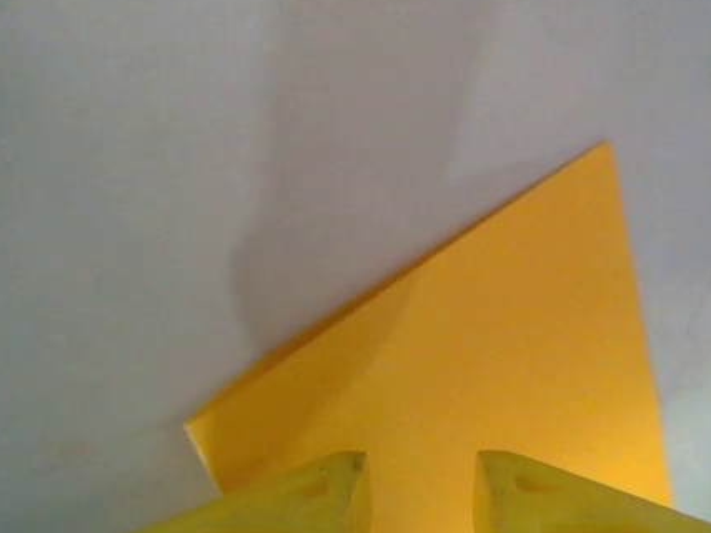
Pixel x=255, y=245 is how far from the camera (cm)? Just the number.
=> 9.3
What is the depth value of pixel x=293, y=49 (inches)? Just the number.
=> 3.6
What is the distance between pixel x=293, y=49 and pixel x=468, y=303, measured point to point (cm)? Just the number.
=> 5.4
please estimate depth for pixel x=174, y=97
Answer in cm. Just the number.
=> 8.3
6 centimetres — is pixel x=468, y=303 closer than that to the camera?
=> No.
